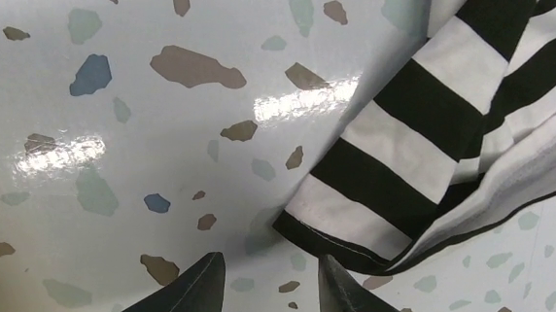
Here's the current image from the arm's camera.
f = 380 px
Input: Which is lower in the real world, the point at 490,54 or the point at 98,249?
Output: the point at 98,249
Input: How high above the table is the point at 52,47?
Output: 0 centimetres
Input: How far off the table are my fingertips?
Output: 2 centimetres
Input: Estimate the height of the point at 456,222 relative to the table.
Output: 2 centimetres
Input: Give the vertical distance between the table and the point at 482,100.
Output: 2 centimetres
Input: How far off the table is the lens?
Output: 14 centimetres
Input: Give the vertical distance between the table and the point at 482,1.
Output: 2 centimetres
